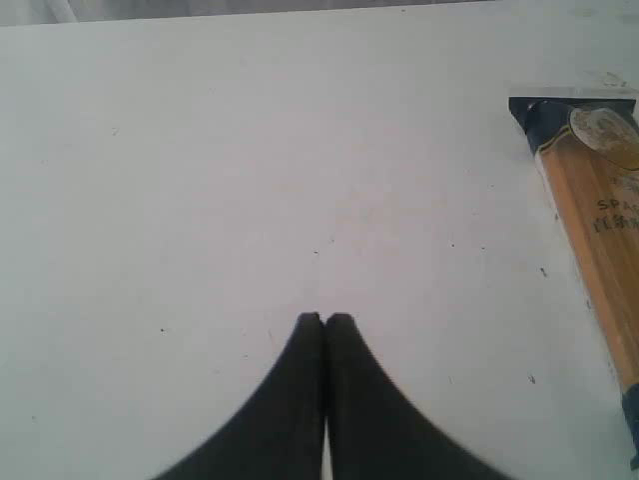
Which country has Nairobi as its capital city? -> Kenya
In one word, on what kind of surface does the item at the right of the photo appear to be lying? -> Table
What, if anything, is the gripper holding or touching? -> The gripper does not appear to be holding or touching anything.
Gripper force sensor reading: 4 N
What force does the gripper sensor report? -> The gripper sensor reports a force of 4 N.
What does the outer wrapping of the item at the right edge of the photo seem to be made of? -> Plastic film
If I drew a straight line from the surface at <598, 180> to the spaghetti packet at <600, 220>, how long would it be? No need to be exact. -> Approx. 34 mm
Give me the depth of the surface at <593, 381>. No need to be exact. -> Approx. 265 mm
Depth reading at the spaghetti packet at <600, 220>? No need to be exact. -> Approx. 299 mm
